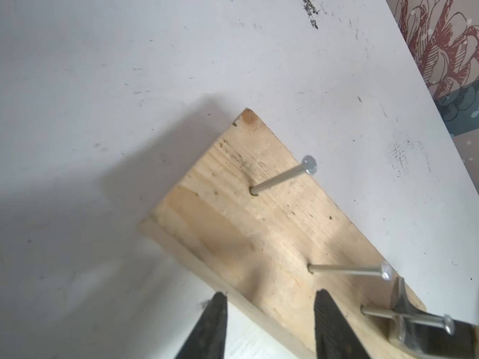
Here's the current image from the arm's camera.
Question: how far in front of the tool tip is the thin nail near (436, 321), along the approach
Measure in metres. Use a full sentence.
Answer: Looking down the gripper's axis, the fingertips are behind the thin nail near (436, 321) by 0.017 m.

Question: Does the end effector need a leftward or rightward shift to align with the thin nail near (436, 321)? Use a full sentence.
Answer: For alignment with the thin nail near (436, 321), the direction of travel is right.

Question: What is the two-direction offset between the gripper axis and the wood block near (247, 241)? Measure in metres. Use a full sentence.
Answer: To aim the arm at the wood block near (247, 241), jog it 0.011 m to the left and 0.006 m up.

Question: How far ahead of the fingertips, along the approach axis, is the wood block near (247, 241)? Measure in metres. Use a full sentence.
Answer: Projected onto the approach axis, the distance from the fingertips to the wood block near (247, 241) comes to 0.026 m.

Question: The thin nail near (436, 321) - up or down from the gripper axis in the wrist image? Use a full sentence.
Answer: Judging by the wrist camera, the tool tip reaches alignment with the thin nail near (436, 321) by moving down.

